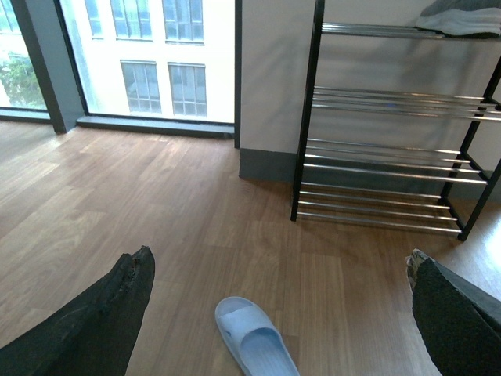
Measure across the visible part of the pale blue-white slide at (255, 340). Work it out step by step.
Actual span ≈ 9.5 cm
Endpoints: (231, 352), (276, 330)
Span in the image = sqrt((276 - 231)^2 + (352 - 330)^2) = 50 px
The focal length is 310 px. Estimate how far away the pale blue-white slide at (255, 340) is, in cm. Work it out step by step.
Distance = focal length * actual span / span in the image = 310 * 9.5 / 50 = 58.9 cm
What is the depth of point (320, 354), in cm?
59.8
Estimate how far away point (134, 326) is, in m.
0.086
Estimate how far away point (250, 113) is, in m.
1.041
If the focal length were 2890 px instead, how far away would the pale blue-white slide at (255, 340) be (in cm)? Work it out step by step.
Distance = focal length * actual span / span in the image = 2890 * 9.5 / 50 = 549.1 cm
